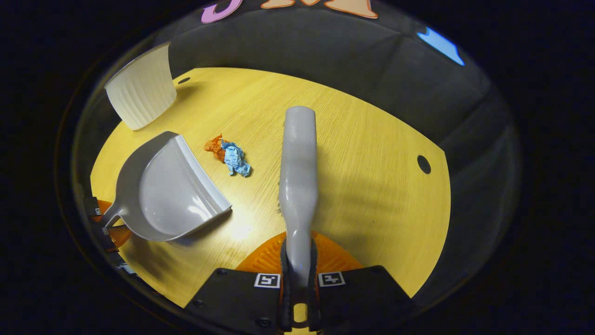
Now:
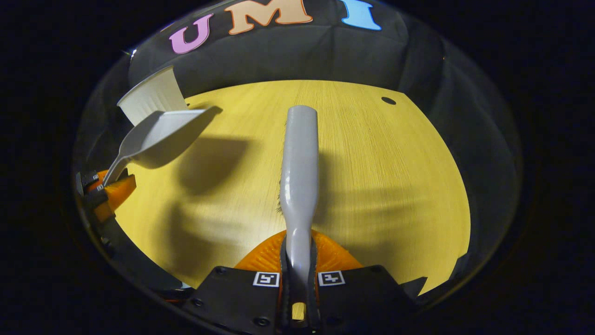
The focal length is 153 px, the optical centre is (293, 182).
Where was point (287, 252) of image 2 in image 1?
on the gripper
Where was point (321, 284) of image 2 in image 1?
on the gripper
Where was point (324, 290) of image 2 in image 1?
on the gripper
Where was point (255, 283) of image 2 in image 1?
on the gripper
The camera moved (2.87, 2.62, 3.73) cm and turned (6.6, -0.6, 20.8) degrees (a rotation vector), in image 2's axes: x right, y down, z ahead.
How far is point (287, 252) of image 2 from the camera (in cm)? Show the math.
Match in image 1: it moves with the camera, so can't triangulate
Depth ≈ 9.5 cm
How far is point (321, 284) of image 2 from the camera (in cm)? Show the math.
Match in image 1: it moves with the camera, so can't triangulate
Depth ≈ 5.8 cm
